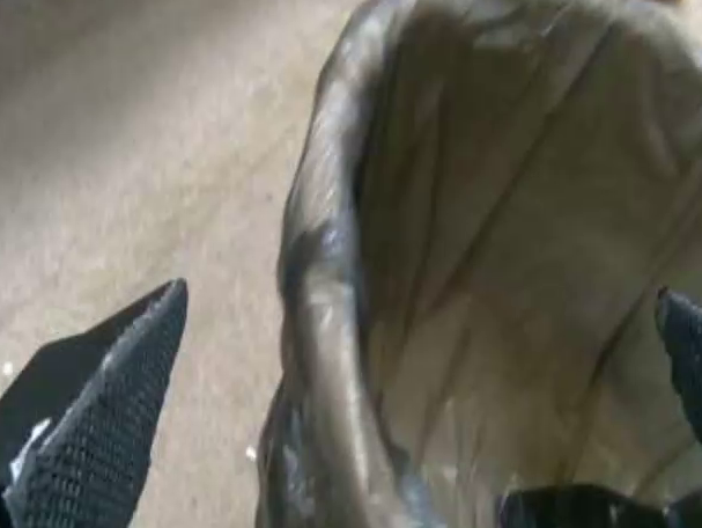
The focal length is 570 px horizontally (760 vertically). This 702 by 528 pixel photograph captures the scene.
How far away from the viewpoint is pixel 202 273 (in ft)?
1.30

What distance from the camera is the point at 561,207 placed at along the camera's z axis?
0.858ft

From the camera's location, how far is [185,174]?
433 mm

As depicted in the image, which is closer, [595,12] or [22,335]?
[595,12]

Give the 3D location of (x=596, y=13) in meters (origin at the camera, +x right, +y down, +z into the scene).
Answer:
(0.093, -0.071, 0.215)

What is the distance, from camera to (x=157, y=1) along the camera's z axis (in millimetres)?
523

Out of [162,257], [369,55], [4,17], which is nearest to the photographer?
[369,55]

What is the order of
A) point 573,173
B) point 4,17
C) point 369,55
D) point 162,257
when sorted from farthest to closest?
1. point 4,17
2. point 162,257
3. point 573,173
4. point 369,55

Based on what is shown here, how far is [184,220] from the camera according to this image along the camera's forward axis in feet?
1.35

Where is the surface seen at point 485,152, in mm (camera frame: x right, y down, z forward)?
(58, -36, 242)

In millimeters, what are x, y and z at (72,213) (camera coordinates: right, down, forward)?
(-190, -26, 387)

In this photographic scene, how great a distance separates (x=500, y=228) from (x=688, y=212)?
80mm

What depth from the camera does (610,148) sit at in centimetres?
24.3

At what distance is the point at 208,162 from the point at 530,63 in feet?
0.95

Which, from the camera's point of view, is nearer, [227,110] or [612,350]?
[612,350]

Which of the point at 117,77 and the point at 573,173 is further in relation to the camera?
the point at 117,77

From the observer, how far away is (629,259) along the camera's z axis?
264 millimetres

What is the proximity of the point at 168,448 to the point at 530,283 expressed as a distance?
0.716 feet

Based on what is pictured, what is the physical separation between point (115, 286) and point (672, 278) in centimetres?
32.2

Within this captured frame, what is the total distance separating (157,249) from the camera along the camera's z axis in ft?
1.29

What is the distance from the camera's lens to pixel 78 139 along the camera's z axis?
419 millimetres

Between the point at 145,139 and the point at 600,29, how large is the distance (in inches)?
13.22
